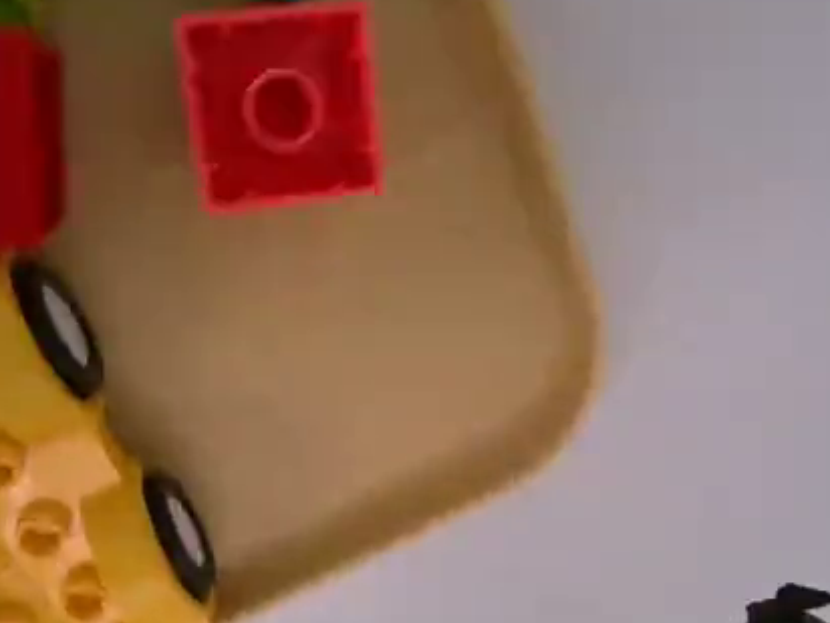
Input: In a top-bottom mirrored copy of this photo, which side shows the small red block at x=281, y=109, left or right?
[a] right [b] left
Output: b
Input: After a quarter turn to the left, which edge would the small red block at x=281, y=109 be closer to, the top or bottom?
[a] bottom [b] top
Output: a
